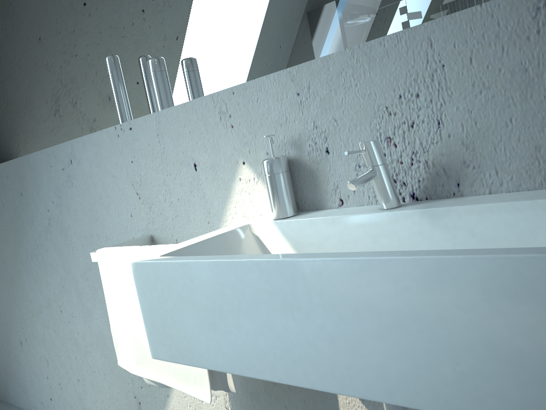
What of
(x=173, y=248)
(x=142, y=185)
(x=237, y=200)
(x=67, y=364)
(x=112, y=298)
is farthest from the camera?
(x=67, y=364)

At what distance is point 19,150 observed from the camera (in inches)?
90.7

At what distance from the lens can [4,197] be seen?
2.22m

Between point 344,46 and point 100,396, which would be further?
point 100,396

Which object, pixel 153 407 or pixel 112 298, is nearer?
pixel 112 298

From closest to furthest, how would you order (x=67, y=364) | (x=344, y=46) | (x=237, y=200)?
(x=344, y=46)
(x=237, y=200)
(x=67, y=364)

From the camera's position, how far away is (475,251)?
1.91 ft

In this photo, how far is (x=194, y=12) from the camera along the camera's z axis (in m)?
1.45

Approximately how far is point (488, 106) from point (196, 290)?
0.61 m

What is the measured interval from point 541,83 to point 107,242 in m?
1.43

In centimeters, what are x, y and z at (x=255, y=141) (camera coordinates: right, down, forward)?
(-4, -16, 125)

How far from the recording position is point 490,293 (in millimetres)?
560

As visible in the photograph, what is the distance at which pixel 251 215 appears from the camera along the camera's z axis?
131 centimetres

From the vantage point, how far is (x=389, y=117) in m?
1.02

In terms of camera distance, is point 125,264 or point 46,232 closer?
point 125,264

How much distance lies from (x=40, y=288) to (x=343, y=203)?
162 cm

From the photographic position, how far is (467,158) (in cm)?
94

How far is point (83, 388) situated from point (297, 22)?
1737 millimetres

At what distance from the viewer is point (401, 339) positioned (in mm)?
643

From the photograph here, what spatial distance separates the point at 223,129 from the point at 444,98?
582 millimetres

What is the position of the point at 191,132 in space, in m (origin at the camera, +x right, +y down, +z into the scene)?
(-0.23, -0.20, 1.39)

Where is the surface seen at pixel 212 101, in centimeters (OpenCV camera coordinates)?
(-16, -27, 132)

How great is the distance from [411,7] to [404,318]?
715mm
